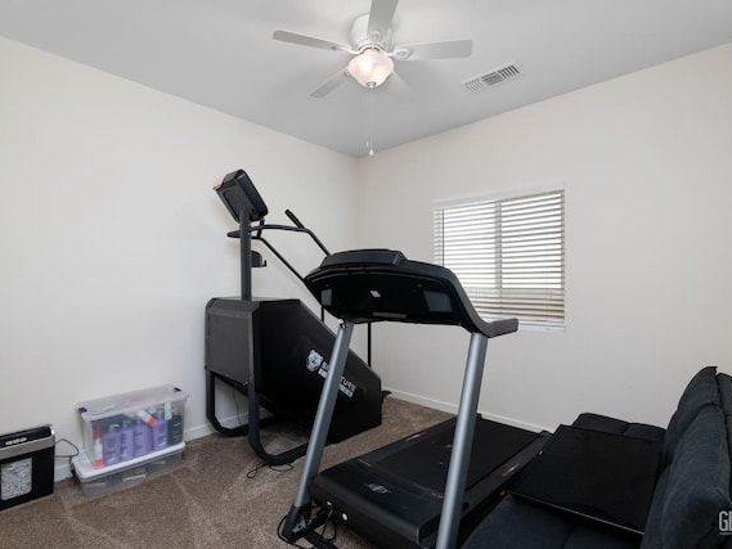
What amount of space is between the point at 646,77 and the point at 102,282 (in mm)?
3700

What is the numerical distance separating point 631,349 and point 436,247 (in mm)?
1672

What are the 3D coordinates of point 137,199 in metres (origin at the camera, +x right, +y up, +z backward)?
(-1.55, 0.51, -2.54)

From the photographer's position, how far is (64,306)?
88.4 inches

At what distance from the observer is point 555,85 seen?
267 cm

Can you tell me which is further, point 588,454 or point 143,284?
point 143,284

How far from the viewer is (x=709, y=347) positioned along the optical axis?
7.45 ft

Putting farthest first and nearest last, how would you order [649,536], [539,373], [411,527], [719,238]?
[539,373]
[719,238]
[411,527]
[649,536]

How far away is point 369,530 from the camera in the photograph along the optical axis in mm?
1538

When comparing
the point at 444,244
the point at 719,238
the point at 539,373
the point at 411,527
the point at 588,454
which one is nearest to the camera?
the point at 411,527

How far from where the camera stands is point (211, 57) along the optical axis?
229 cm

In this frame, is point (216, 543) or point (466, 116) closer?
point (216, 543)

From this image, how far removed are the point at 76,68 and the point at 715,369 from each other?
157 inches

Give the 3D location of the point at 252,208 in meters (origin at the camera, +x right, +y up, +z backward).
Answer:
(-0.76, 0.44, -2.53)

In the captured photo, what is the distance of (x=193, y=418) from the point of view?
2.84m

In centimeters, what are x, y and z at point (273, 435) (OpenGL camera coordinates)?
(-73, -125, -295)

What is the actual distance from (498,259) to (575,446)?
68.0 inches

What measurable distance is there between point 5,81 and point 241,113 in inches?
55.5

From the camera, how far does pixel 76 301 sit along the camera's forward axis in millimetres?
2290

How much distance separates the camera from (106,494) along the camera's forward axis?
6.83 ft

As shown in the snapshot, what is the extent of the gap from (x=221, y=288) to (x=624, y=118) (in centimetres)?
310

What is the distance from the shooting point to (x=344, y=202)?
159 inches

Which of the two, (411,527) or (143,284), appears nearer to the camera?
(411,527)
